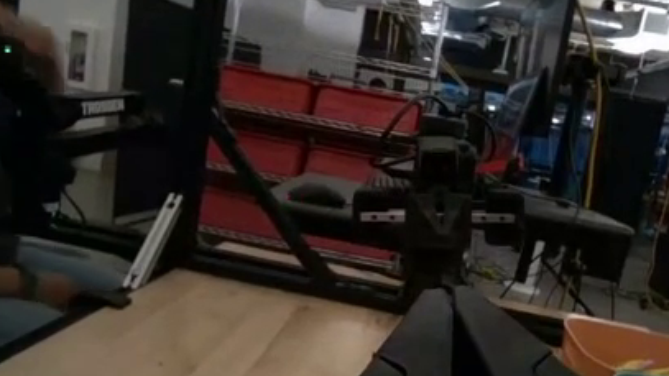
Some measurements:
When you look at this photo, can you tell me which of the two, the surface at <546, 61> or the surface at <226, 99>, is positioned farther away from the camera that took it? the surface at <226, 99>
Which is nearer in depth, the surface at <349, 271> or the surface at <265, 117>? the surface at <349, 271>
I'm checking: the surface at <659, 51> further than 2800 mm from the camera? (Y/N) Y
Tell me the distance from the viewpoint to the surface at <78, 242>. approx. 835 mm
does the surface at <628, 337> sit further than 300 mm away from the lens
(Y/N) Y
